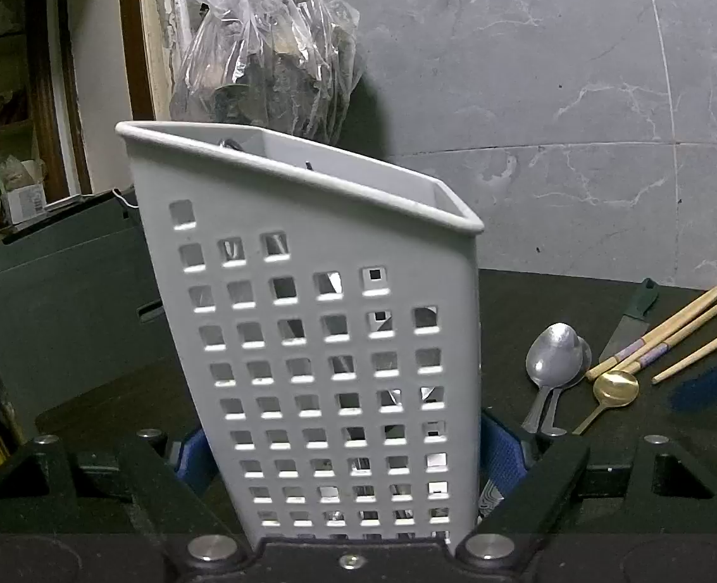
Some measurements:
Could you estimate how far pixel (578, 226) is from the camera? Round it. 46 centimetres
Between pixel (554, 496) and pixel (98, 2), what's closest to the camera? pixel (554, 496)
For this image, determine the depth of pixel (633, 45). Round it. 35 centimetres
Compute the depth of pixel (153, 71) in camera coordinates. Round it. 64 centimetres
